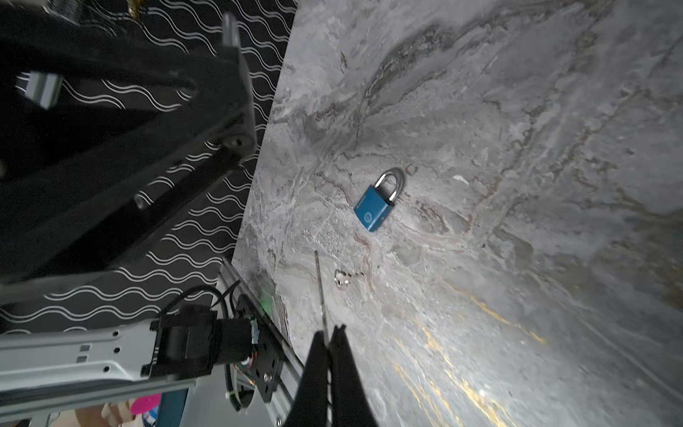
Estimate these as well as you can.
the blue padlock at pixel <373, 206> depth value (inches)	9.8
the blue padlock at pixel <373, 206> estimated length (inches)	2.6
the blue padlock at pixel <373, 206> width (inches)	1.3
